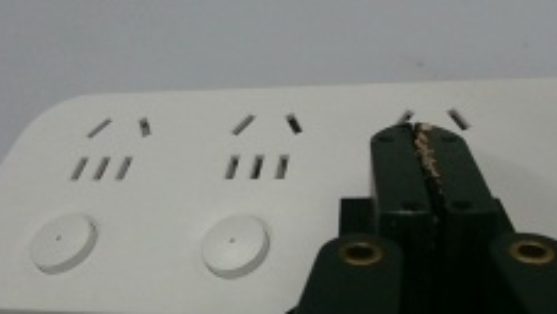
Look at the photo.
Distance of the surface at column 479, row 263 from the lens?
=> 7.4 cm
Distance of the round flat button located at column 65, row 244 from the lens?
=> 12.8 cm
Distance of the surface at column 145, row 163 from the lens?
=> 14.2 cm
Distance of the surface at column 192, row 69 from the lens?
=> 21.9 cm
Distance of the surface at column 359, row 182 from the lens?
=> 11.9 cm
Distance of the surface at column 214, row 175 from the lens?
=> 13.3 cm
